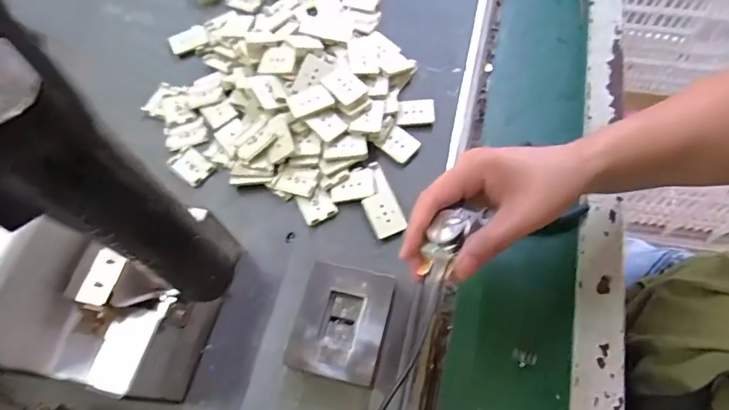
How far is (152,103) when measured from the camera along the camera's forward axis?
0.458m

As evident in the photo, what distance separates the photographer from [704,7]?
0.791 m

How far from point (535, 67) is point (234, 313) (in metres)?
0.401

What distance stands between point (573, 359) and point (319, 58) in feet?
1.111

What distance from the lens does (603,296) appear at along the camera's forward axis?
0.385m

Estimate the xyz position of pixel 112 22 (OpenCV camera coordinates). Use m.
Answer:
(-0.277, -0.201, 0.517)

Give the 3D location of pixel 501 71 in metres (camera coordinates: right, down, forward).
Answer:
(0.154, -0.150, 0.510)

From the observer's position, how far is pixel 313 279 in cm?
35.5

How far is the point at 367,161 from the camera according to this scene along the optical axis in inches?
16.33

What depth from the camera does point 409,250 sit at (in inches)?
11.72

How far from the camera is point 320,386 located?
346 millimetres

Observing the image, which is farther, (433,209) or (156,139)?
(156,139)

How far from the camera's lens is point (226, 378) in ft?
1.161

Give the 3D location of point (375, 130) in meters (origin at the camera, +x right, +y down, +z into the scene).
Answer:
(0.010, -0.067, 0.411)

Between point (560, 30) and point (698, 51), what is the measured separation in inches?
22.12

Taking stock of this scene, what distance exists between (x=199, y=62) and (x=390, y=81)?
8.00 inches

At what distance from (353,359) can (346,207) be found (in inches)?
5.16

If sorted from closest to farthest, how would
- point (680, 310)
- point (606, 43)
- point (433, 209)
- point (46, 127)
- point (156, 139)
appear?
1. point (46, 127)
2. point (433, 209)
3. point (680, 310)
4. point (156, 139)
5. point (606, 43)

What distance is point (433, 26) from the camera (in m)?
0.495

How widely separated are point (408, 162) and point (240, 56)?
192 mm

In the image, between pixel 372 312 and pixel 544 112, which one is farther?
pixel 544 112

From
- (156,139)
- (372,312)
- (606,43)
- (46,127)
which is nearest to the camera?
(46,127)

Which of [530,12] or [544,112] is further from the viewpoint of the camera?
[530,12]
